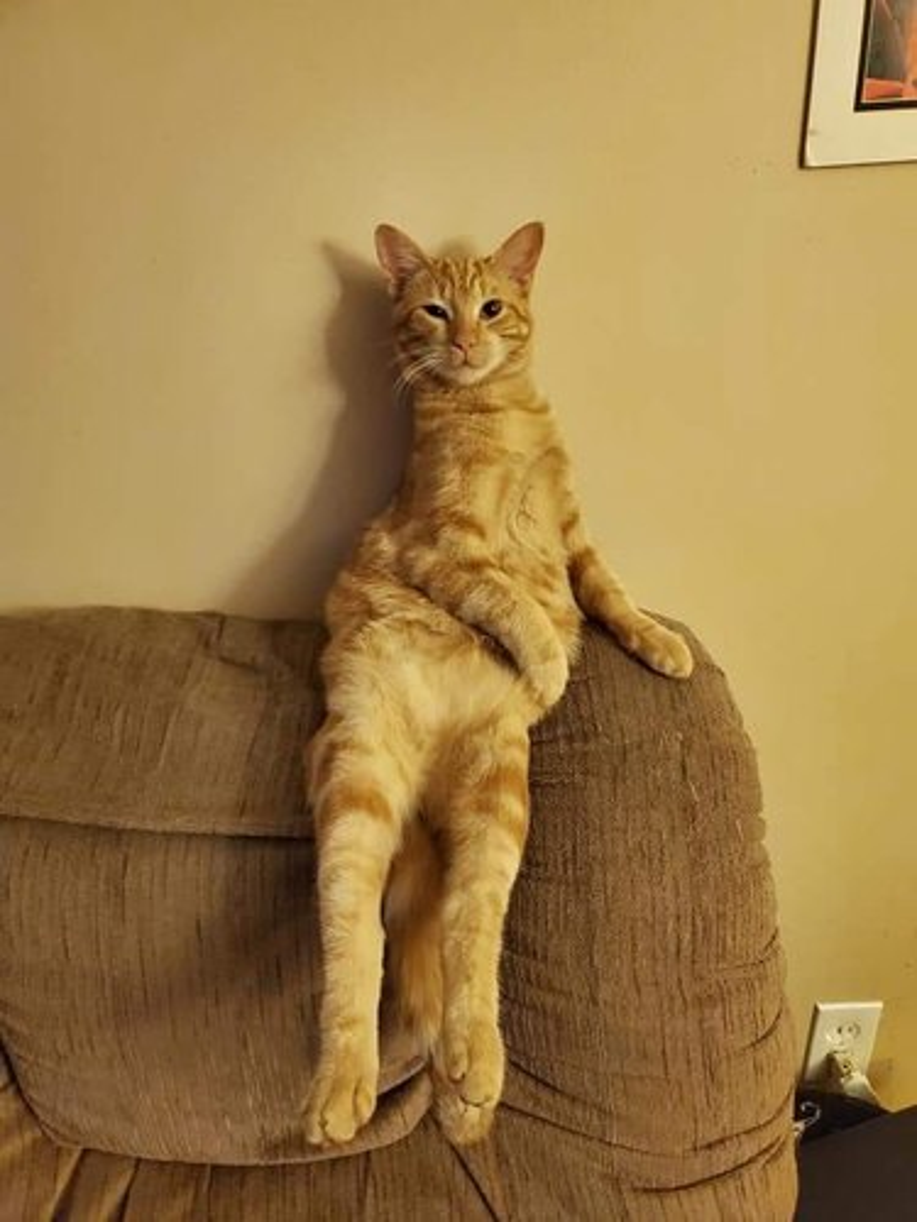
1. What's the overall length of the ginger cat at (446, 685) in centimeters?
70.3 centimeters
2. Before I do anything, I need to know how wide the outlet cover plate is. I need it in centimeters.
8.4 centimeters
3. Based on this photo, what's the distance between the outlet cover plate at (839, 1035) and the ginger cat at (446, 685) in centimeters?
60.2 centimeters
4. If you measured from the camera, would the ginger cat at (446, 685) or the outlet cover plate be closer?
the ginger cat
